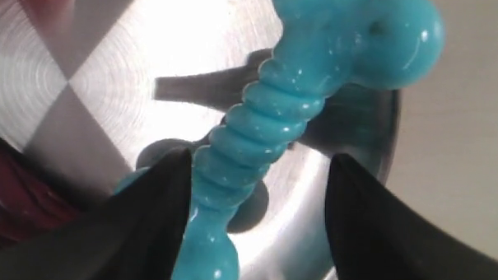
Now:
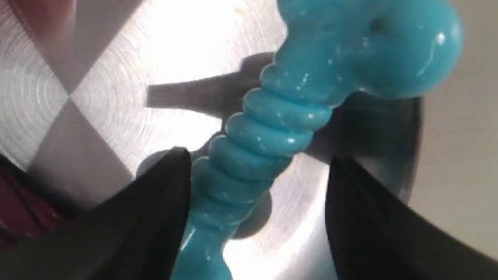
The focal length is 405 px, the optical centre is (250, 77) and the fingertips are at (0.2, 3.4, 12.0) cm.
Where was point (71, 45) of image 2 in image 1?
[70, 33]
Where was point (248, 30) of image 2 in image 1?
[240, 19]
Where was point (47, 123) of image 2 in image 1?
[45, 106]
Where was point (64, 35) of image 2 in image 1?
[64, 23]
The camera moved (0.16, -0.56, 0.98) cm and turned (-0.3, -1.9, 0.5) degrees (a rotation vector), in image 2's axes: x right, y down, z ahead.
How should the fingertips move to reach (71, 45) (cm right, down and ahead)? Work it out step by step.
Match in image 1: (70, 33)
Lens distortion: small
With the camera's turn undone = (70, 33) rotated by (0.3, 1.9, -0.5) degrees = (85, 33)
Parallax in x = 85 − 71 = 14 px
Pixels from centre = 85 − 250 = -165 px
Depth = (focal length × move right − pixels from centre × move ahead) / parallax = (405 × 0.16 − (-165) × 0.98) / 14 = (64.8 − (-161.7)) / 14 = 226.5 / 14 = 16.2 cm
Right of the camera = (x − centre x) × depth / focal length = (71 − 250) × 16.2 / 405 = -7.2 cm
Down from the camera = (y − centre y) × depth / focal length = (45 − 77) × 16.2 / 405 = -1.3 cm
Offset = (right, down, depth) − fingertips = (-7.2, -1.3, 16.2) − (0.2, 3.4, 12.0) = (-7.4, -4.7, 4.2) cm
If I closed now, would that point be between the fingertips? no
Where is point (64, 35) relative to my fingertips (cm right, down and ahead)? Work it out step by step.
Match in image 1: (64, 23)
Lens distortion: small
With the camera's turn undone = (64, 23) rotated by (0.3, 1.9, -0.5) degrees = (79, 23)
Parallax in x = 79 − 64 = 15 px
Pixels from centre = 79 − 250 = -171 px
Depth = (focal length × move right − pixels from centre × move ahead) / parallax = (405 × 0.16 − (-171) × 0.98) / 15 = (64.8 − (-167.58)) / 15 = 232.38 / 15 = 15.5 cm
Right of the camera = (x − centre x) × depth / focal length = (64 − 250) × 15.5 / 405 = -7.1 cm
Down from the camera = (y − centre y) × depth / focal length = (35 − 77) × 15.5 / 405 = -1.6 cm
Offset = (right, down, depth) − fingertips = (-7.1, -1.6, 15.5) − (0.2, 3.4, 12.0) = (-7.3, -5.0, 3.5) cm
If I closed now, would that point be between the fingertips? no
